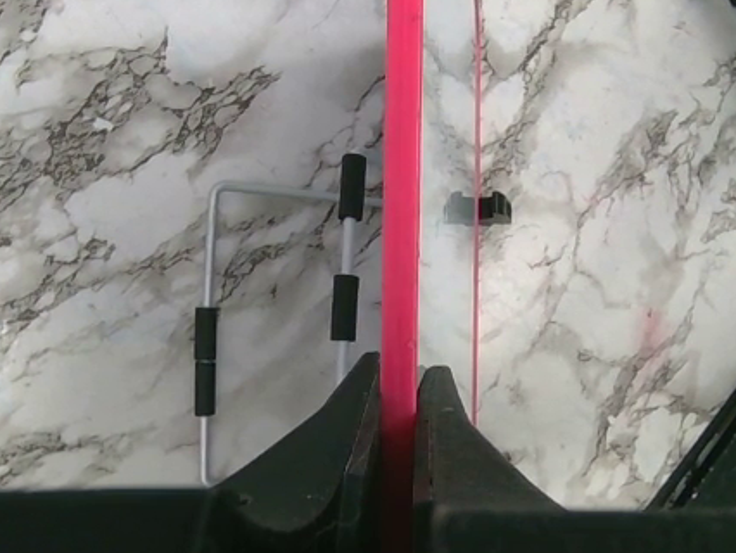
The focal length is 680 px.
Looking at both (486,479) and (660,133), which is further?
(660,133)

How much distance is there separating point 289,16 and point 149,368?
197 mm

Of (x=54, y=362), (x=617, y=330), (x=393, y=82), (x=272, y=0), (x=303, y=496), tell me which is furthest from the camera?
(x=617, y=330)

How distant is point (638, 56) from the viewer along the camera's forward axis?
0.48m

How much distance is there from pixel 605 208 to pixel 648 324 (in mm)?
91

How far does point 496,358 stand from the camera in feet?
1.36

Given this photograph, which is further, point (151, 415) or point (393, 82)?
point (151, 415)

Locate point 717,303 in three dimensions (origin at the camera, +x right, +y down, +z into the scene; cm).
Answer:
(27.3, 2.1, 50.4)

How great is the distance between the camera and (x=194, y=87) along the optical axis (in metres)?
0.35

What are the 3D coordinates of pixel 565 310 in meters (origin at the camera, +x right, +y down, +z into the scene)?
(0.132, 0.022, 0.440)

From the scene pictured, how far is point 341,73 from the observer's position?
38.0 centimetres

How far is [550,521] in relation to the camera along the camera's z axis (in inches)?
1.31

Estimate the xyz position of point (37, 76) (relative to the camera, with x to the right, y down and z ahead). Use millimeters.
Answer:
(-147, -89, 318)

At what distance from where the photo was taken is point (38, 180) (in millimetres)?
316

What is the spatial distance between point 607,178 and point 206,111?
0.27m

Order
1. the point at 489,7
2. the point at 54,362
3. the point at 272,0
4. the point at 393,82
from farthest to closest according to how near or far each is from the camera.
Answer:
the point at 489,7 > the point at 272,0 > the point at 54,362 > the point at 393,82

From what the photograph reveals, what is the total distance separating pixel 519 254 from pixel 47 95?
0.27 meters

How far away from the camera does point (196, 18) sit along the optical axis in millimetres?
349

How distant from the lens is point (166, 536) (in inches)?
1.35

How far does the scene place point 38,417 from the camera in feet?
1.02

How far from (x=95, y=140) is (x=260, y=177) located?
0.08m

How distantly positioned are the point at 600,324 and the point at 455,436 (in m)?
0.38

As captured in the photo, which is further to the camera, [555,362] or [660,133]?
[660,133]
